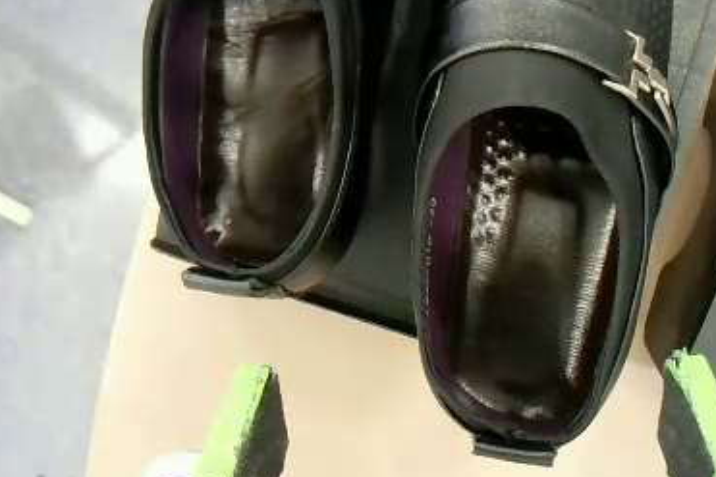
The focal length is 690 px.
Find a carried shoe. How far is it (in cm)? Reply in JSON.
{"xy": [516, 56], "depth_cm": 17.6}
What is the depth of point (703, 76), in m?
0.266
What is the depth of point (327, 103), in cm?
24.1
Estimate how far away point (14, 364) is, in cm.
116.8
